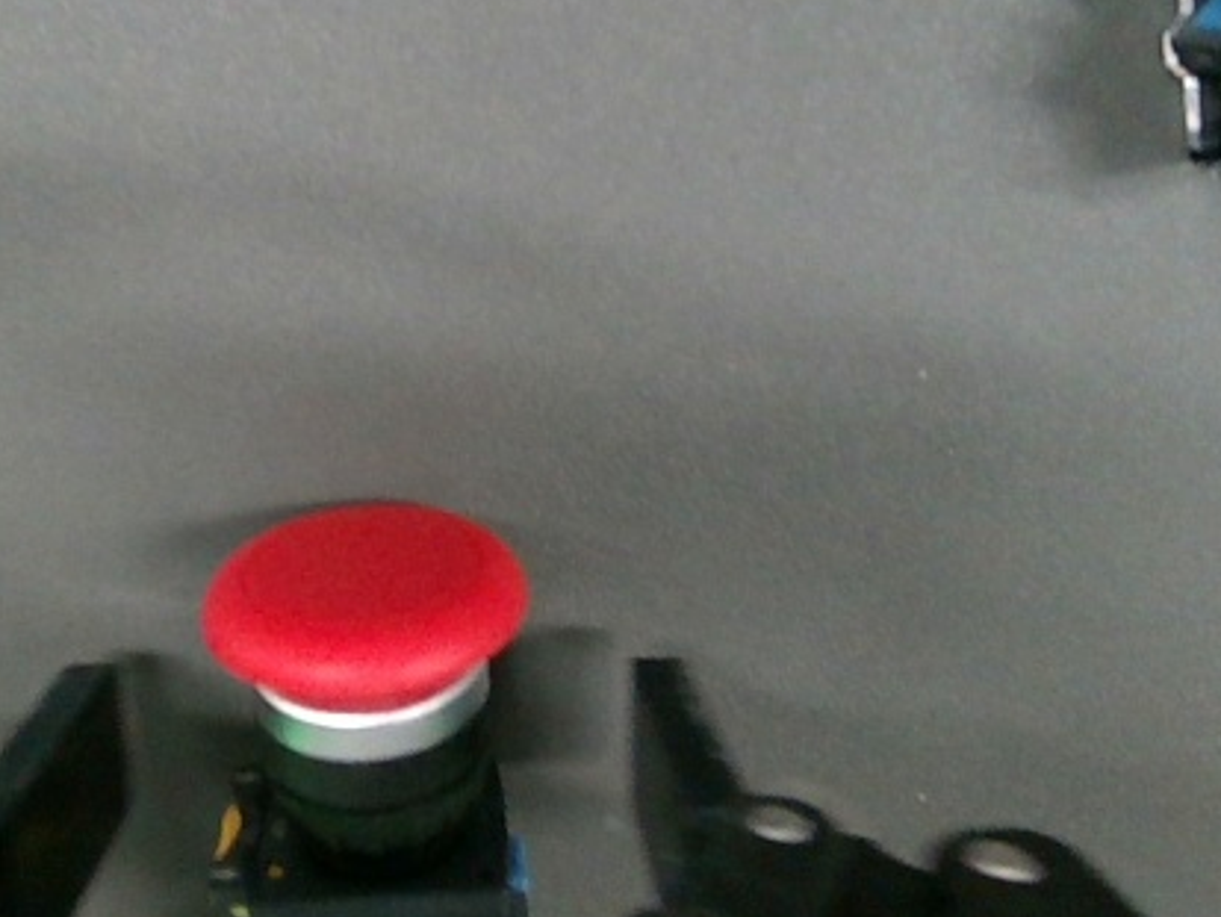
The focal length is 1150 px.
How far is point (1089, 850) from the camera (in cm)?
16.9
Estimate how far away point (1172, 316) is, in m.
0.152
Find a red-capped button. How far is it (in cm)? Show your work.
Location: (367, 605)
Edges: (204, 608), (523, 608)
Size in pixels = 523 − 204 = 319 px
Physical size ≈ 3.7 cm
Distance = focal length × physical size ÷ size in pixels = 1150 × 3.7 ÷ 319 = 13.3 cm
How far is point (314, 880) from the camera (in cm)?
13.8
